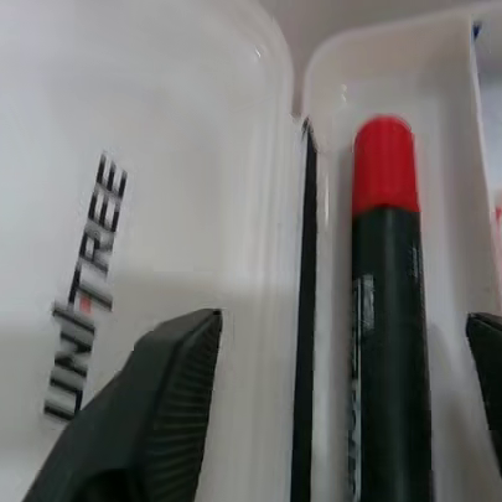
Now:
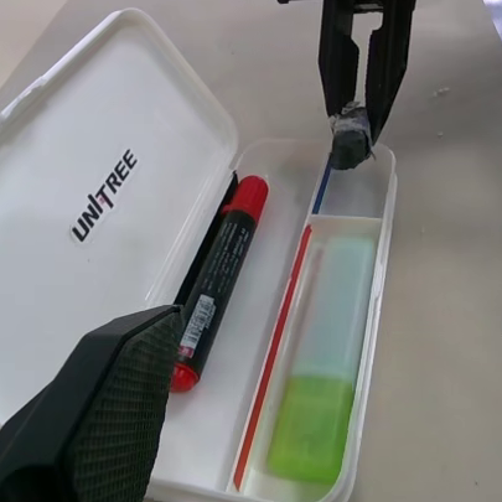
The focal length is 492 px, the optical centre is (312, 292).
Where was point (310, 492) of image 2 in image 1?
out of view
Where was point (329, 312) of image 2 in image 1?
out of view
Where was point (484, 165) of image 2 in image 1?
out of view
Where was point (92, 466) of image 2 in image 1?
on the gripper
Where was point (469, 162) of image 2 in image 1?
out of view
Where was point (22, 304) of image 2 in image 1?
out of view
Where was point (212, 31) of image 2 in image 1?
out of view
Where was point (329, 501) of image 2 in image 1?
out of view
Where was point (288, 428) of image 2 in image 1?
out of view
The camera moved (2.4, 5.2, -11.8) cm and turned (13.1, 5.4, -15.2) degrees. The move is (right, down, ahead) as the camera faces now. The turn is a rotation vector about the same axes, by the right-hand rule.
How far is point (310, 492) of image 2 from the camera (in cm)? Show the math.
Match in image 1: out of view, so can't triangulate
Estimated depth: about 17.1 cm
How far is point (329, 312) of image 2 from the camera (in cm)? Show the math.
Match in image 1: out of view, so can't triangulate
Estimated depth: about 21.4 cm
